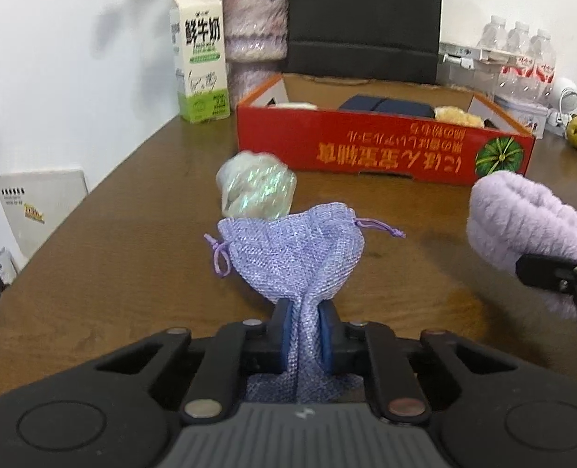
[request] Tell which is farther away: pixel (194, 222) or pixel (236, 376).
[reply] In this photo, of pixel (194, 222) and pixel (236, 376), the more distant one is pixel (194, 222).
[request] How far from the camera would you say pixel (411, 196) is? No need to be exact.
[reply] The distance from the camera to pixel (411, 196) is 33 centimeters.
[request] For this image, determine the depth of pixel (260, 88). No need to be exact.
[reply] The photo places pixel (260, 88) at a depth of 41 centimeters.
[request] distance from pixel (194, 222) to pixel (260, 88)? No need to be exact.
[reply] The distance from pixel (194, 222) to pixel (260, 88) is 22 centimeters.
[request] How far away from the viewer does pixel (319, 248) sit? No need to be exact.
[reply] Along the camera's viewing axis, pixel (319, 248) is 18 centimeters out.
